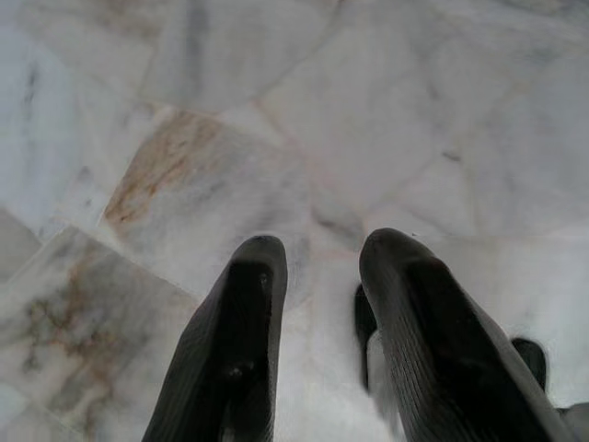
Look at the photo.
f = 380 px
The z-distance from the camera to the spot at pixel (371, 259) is 95 mm.
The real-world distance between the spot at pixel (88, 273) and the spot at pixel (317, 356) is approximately 471 mm.
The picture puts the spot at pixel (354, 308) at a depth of 669 mm.
